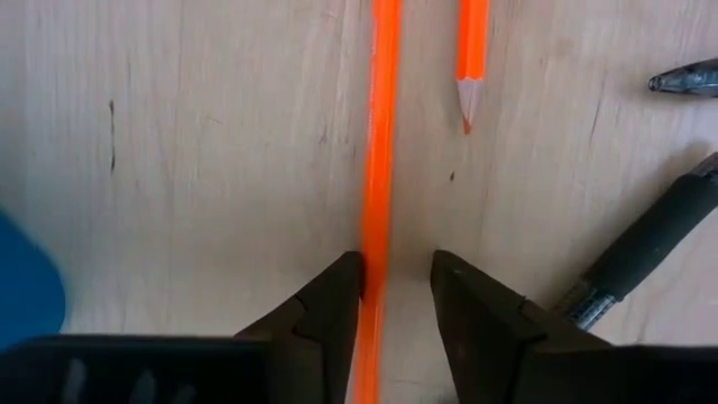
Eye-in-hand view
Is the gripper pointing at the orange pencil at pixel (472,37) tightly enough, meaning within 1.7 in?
No.
